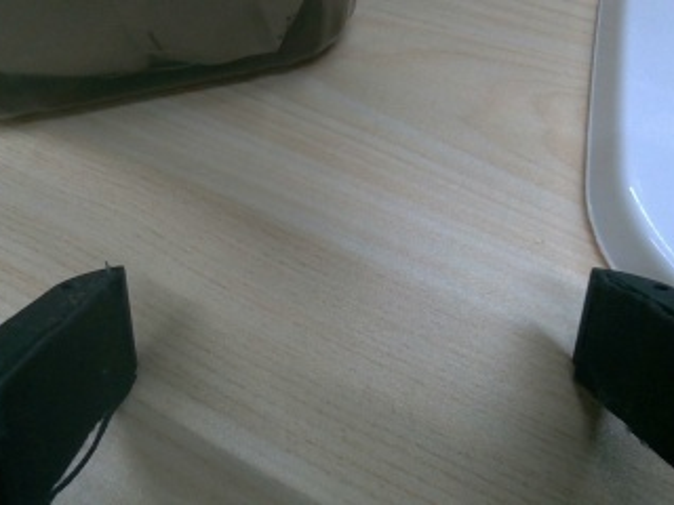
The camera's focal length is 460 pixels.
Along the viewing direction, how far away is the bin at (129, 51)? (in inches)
Roughly 4.3 in from the viewpoint.
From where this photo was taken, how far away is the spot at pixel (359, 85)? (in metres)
Approximately 0.134 m.
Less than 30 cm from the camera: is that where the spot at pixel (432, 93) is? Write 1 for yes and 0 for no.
1
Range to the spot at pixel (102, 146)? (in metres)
Around 0.120 m.
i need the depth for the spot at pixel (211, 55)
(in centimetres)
About 11.8 cm from the camera.
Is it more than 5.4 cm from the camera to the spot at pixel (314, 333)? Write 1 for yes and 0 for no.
1
